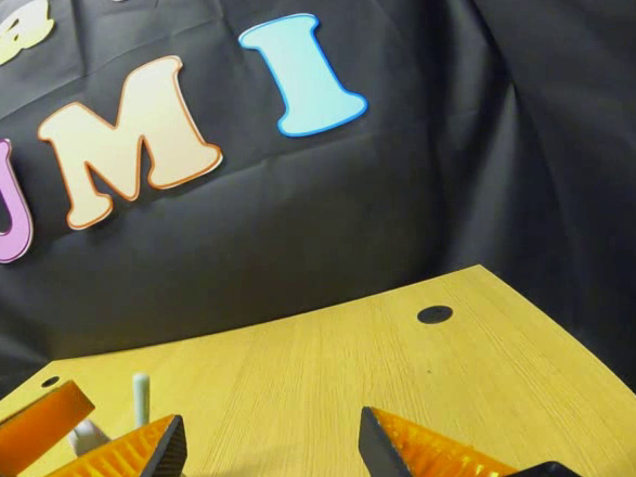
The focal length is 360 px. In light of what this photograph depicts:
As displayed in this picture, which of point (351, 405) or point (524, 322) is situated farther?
point (524, 322)

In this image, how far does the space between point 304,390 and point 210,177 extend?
0.462 m

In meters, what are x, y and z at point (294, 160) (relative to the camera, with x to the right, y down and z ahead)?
(-0.041, -0.164, 0.635)

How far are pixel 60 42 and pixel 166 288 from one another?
76.7cm

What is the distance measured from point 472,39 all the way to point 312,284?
0.738 meters

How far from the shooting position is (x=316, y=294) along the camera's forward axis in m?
0.684

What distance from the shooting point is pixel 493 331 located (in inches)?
15.73

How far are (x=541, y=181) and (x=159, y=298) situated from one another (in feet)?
2.955

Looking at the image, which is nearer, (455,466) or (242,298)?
(455,466)

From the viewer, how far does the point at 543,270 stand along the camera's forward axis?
2.313 ft

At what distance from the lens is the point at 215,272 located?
0.665 meters

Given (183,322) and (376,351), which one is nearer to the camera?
(376,351)

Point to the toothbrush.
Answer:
(140, 400)

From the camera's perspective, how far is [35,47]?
53.1 centimetres

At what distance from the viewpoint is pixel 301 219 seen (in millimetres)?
655

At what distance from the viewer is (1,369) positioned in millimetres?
627

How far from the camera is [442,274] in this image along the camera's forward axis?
0.696 m

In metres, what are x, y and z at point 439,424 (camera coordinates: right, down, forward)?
(0.124, 0.195, 0.275)
